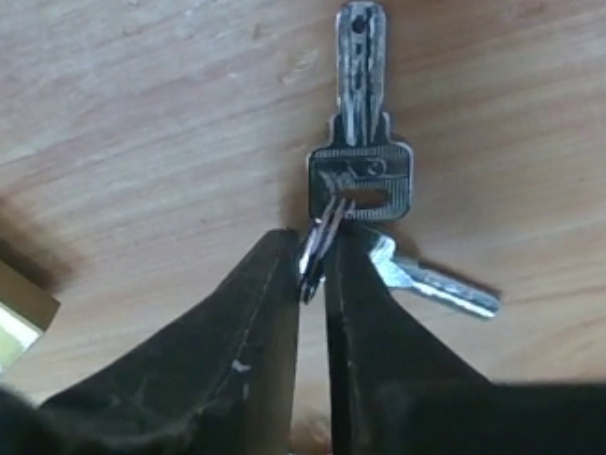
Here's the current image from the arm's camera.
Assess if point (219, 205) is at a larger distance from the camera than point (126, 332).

no

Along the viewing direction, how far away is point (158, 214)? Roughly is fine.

Its depth is about 0.16 m.

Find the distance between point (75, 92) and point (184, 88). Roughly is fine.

That's roughly 0.02 m.

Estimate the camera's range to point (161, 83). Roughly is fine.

Around 0.14 m.

